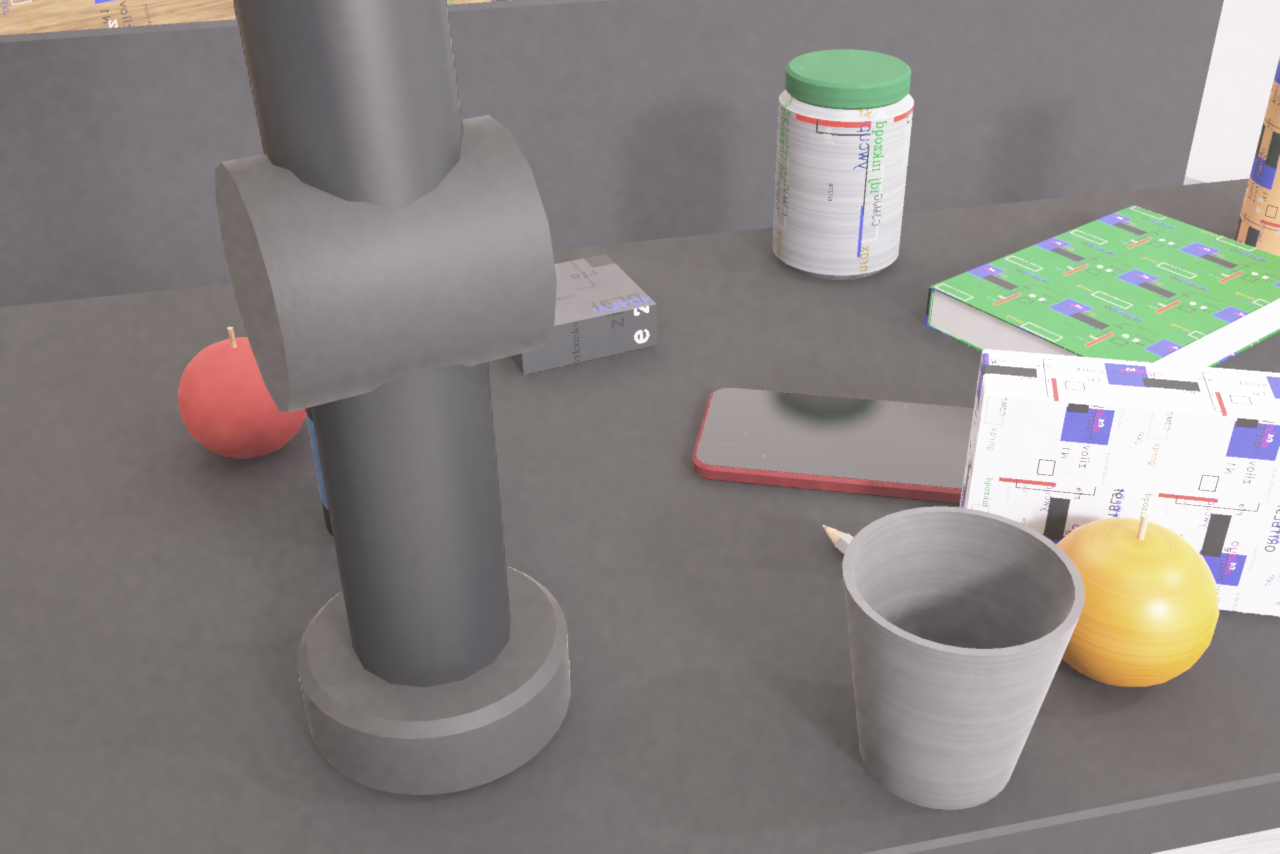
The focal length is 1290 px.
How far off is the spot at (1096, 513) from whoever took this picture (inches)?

About 20.3 inches.

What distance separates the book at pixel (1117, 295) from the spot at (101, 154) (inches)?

Around 27.7 inches.

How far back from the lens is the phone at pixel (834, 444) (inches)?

Approximately 24.5 inches.

